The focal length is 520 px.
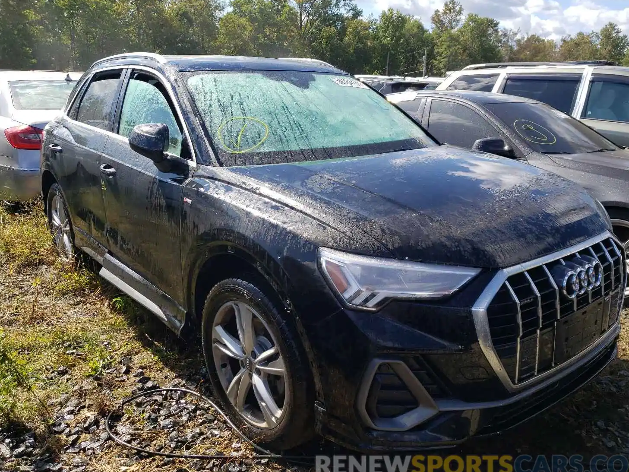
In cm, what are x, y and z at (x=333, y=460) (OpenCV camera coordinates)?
(9, 102, 238)

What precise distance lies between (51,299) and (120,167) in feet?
5.41

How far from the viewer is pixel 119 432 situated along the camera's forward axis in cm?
267

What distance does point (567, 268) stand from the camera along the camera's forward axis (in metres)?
2.07

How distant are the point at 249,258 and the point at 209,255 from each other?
12.7 inches

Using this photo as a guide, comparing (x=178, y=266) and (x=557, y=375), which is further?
(x=178, y=266)

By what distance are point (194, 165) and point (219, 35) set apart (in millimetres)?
64919

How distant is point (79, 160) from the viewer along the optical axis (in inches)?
154

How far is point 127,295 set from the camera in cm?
383

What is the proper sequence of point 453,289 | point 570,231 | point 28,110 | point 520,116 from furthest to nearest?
point 28,110 > point 520,116 > point 570,231 > point 453,289

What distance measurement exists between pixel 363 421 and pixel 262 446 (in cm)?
73

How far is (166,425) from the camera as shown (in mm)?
2716

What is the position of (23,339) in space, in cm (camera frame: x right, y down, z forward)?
(-196, 70, 356)

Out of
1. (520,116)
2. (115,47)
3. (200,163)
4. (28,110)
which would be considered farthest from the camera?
(115,47)

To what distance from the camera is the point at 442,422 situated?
6.22ft

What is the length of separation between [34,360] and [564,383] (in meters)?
3.07

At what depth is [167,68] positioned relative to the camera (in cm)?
316

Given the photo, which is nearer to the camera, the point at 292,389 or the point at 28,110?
the point at 292,389

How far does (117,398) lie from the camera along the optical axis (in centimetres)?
295

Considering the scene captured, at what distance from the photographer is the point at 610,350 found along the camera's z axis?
98.2 inches

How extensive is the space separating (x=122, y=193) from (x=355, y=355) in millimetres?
2054

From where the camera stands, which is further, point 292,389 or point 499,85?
point 499,85

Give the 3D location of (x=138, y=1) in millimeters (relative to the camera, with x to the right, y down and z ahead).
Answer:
(-17399, -23192, 52170)
